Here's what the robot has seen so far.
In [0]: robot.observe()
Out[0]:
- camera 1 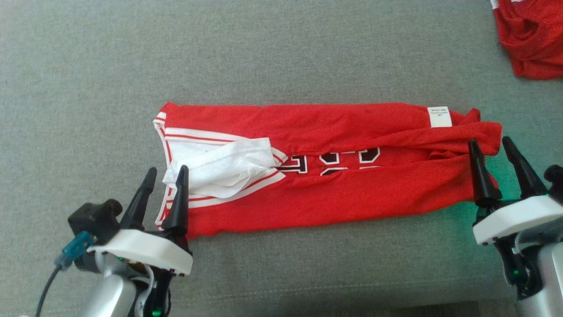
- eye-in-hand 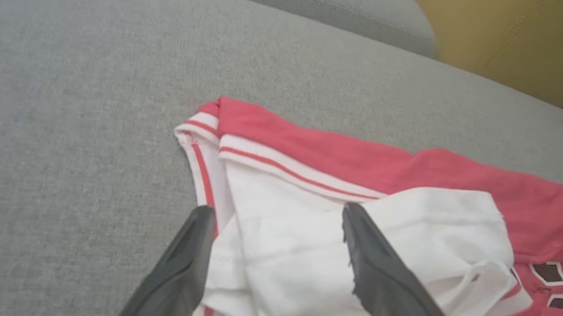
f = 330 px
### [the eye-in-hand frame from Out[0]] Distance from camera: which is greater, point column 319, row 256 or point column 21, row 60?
point column 21, row 60

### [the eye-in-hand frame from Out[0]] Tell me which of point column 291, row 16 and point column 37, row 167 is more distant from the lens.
point column 291, row 16

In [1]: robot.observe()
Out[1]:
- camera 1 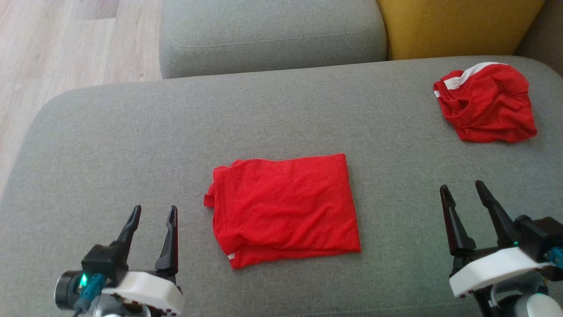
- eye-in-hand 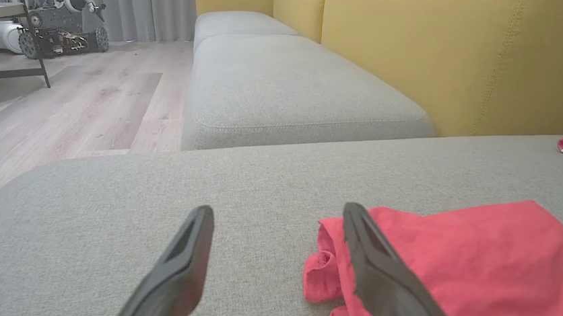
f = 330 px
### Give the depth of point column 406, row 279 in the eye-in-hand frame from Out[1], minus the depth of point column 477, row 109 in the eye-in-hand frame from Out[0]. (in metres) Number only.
-0.265

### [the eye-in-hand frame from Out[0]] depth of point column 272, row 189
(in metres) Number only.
0.153

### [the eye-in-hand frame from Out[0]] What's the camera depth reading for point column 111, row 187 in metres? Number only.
0.143

